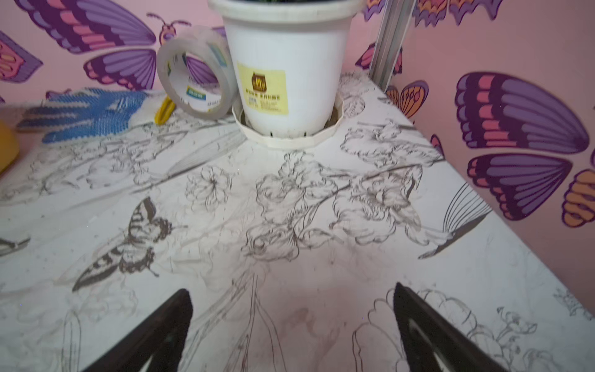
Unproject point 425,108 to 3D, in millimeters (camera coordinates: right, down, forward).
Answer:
(228, -119, 357)

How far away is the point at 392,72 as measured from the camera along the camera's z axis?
0.427m

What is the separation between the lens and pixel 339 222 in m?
0.211

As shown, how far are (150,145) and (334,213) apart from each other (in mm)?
257

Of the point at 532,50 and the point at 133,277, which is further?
the point at 532,50

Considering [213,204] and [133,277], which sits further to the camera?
[213,204]

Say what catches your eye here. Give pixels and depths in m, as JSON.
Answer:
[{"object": "blue glove", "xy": [86, 112], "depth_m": 0.324}]

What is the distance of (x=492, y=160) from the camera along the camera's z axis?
0.869ft

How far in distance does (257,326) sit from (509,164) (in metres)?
0.320

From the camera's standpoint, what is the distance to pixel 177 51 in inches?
10.13

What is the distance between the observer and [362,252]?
192 mm

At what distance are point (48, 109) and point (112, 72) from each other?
10.6 cm

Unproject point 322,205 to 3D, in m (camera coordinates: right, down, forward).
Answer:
(0.032, 0.023, 0.224)

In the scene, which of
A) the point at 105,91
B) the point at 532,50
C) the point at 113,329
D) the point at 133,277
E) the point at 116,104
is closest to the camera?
the point at 113,329

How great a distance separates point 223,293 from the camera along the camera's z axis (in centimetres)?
16.9

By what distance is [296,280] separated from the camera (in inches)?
6.93

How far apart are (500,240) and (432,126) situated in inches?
8.17

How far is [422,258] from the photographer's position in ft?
0.618
